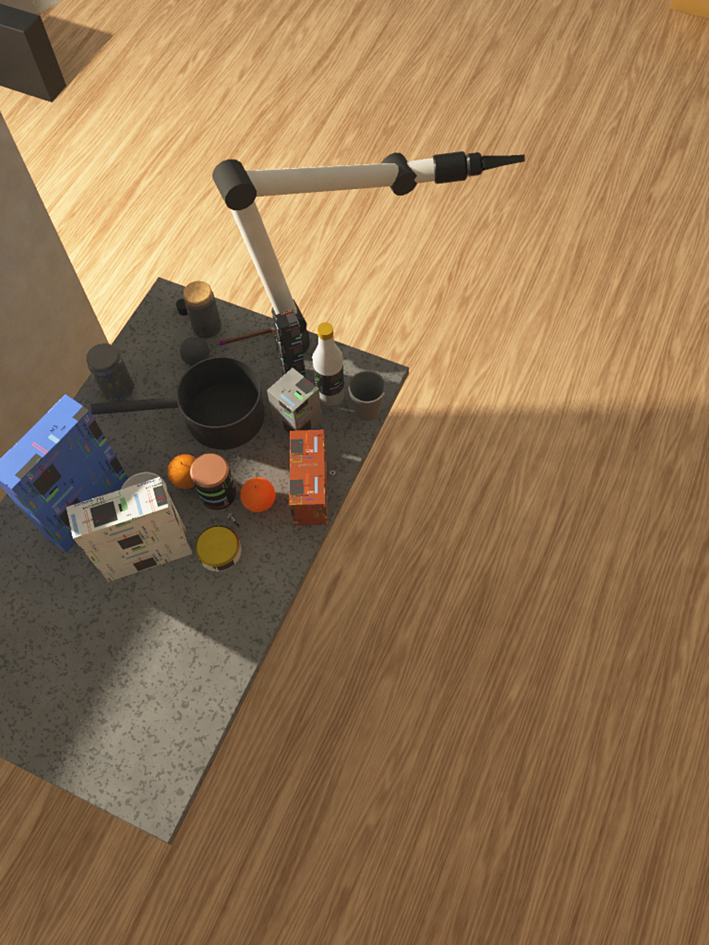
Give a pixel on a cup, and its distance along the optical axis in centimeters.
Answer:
[366,391], 179.0 centimeters

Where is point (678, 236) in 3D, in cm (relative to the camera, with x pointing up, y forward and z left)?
(86.6, 313.2, -118.9)

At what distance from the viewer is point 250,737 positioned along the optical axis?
2.349 meters

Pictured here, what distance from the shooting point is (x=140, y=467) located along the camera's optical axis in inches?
68.90

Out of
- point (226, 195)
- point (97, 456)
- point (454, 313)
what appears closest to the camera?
point (226, 195)

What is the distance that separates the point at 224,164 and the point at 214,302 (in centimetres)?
43.8

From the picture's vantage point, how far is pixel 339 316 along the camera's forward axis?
299.5 cm

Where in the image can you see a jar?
[110, 372]

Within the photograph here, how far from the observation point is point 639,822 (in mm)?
2232

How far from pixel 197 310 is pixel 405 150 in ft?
6.196

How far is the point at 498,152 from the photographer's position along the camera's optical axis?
334.3 centimetres

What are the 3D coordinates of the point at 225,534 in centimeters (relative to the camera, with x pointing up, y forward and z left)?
(-12.0, 164.0, 24.8)

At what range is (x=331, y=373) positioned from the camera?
1.700 m

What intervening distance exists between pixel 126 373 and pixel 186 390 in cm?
13.3

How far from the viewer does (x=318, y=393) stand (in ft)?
5.555

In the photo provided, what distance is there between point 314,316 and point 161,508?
166.3 centimetres

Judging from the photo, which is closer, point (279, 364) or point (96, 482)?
point (96, 482)

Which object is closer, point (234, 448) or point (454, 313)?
point (234, 448)

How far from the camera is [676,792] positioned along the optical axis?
226.4 cm
